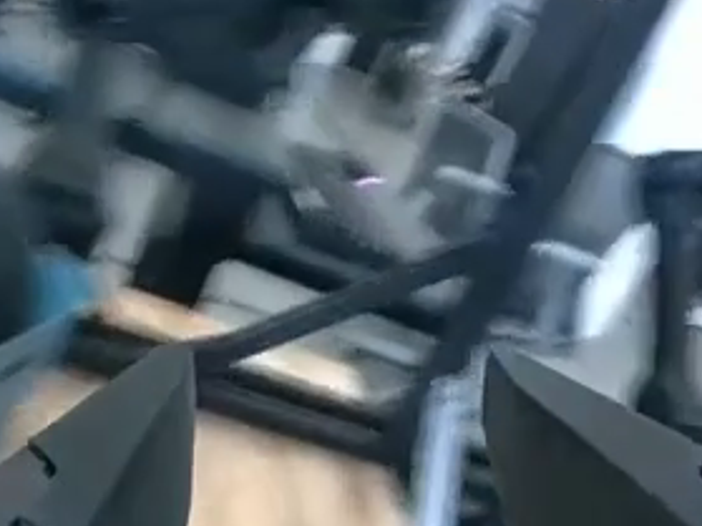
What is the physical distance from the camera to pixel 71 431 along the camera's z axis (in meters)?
0.076

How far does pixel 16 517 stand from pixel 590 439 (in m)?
0.053

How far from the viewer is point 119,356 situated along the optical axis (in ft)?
2.241

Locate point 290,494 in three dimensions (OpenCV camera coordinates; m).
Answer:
(-0.050, 0.186, 0.658)

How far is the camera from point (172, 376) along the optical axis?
9.2cm

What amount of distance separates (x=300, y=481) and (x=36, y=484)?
640 millimetres

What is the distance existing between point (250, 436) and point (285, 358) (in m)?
0.147

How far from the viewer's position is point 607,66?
23.42 inches

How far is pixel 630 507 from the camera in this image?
75 mm

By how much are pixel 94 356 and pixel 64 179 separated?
167mm

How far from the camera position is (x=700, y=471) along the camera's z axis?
0.076 meters

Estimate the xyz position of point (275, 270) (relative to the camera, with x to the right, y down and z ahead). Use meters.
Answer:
(-0.094, 0.009, 0.995)

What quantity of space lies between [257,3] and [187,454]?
0.864ft

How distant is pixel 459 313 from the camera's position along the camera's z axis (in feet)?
2.233

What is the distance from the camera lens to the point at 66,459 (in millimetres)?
70

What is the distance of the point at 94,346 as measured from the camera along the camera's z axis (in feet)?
2.226

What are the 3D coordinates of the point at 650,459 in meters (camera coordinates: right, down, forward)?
(0.027, 0.018, 0.078)

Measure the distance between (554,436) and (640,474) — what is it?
14 mm
